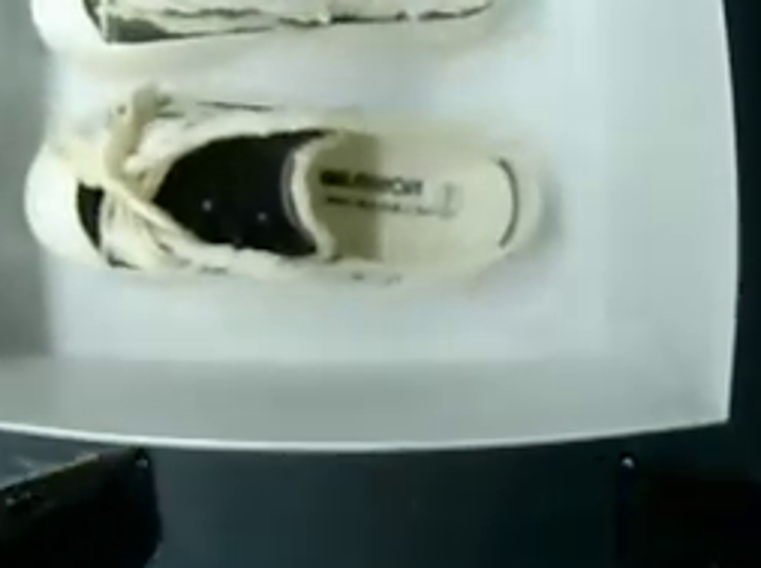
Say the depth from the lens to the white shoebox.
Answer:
13.6 inches
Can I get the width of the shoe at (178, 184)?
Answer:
2.8 inches
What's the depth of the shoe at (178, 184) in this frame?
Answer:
11.0 inches
